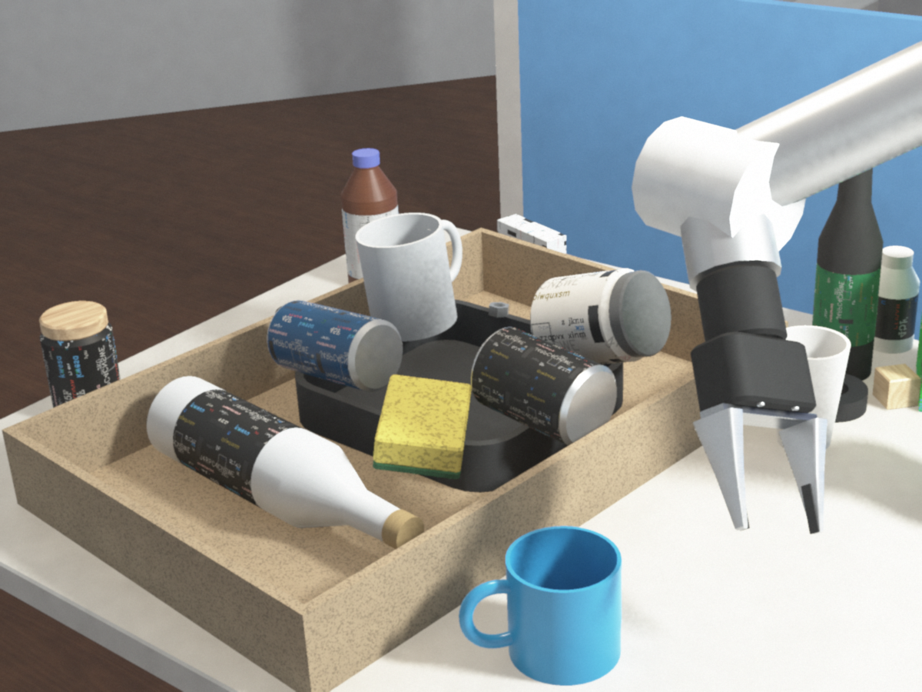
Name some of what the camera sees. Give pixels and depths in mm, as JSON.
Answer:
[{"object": "jar", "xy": [77, 350], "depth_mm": 1330}, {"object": "mug", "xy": [410, 272], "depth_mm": 1347}]

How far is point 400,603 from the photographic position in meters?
1.024

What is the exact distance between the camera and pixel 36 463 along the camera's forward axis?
1.178m

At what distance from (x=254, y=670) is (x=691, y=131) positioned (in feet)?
1.636

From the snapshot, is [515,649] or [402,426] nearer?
[515,649]

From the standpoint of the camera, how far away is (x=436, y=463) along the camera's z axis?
1143 millimetres

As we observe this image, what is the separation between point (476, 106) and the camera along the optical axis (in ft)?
14.884

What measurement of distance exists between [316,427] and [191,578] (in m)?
0.293

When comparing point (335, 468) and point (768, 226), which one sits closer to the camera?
point (768, 226)

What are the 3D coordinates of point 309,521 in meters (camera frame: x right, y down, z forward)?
(-0.124, 0.143, 1.144)

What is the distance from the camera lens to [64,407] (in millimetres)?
1237

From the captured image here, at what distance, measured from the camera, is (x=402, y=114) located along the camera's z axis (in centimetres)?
448.8

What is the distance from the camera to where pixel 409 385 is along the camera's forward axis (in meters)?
1.219

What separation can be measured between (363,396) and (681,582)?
41.6 cm

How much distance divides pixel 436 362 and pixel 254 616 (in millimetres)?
489

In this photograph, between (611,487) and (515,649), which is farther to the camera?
(611,487)

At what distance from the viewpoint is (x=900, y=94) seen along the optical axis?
938 millimetres

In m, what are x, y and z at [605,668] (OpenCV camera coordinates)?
(0.102, 0.228, 0.993)
